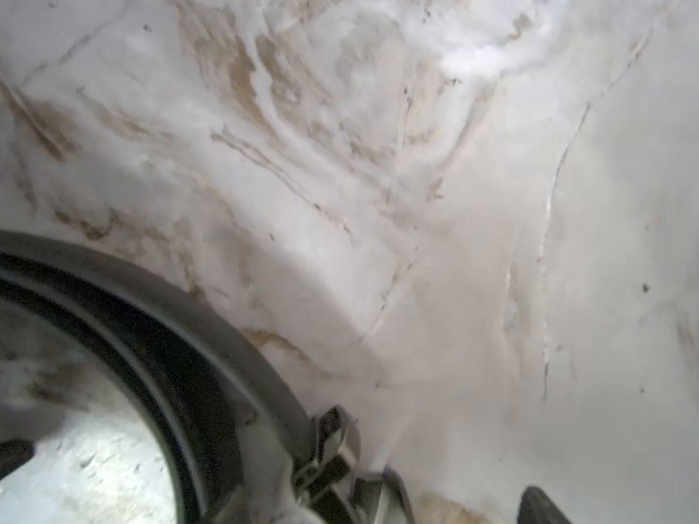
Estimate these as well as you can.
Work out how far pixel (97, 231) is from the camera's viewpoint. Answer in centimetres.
14.1 cm.
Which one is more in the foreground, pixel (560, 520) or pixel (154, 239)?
Pixel (560, 520).
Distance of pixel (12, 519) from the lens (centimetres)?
13.7 cm.
